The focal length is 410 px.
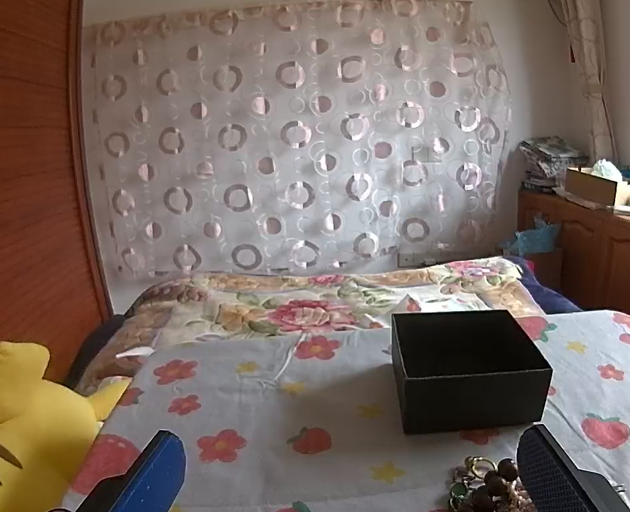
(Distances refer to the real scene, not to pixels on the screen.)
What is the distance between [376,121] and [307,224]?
0.66m

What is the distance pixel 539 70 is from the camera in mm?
2039

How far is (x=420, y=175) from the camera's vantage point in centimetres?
217.5

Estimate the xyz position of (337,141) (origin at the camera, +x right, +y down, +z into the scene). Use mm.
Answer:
(109, -602, 2111)

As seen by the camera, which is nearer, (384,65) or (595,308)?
(595,308)

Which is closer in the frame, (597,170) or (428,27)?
(597,170)

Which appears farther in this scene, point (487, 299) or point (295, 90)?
point (295, 90)

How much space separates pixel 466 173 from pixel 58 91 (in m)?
1.98

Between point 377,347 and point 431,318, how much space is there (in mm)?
85

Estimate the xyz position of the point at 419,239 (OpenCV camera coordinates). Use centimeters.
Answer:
(57.9, -9.9, 225.9)

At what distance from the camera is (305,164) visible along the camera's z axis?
2.13 metres

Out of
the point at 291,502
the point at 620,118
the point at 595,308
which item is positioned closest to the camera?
the point at 291,502

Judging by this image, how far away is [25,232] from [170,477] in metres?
1.03

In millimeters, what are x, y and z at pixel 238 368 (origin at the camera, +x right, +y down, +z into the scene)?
(-87, 124, 446)

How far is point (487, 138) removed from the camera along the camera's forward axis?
83.35 inches

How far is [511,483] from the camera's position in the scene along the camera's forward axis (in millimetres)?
215

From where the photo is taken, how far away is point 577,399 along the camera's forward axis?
324 millimetres

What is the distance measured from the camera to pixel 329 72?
6.600ft

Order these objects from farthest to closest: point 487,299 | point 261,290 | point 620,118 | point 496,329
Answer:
point 620,118 → point 261,290 → point 487,299 → point 496,329

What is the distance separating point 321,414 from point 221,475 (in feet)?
0.36

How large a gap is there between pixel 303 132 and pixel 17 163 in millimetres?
1488

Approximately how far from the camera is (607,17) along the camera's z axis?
5.221 ft

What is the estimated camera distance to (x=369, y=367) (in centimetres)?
42.8
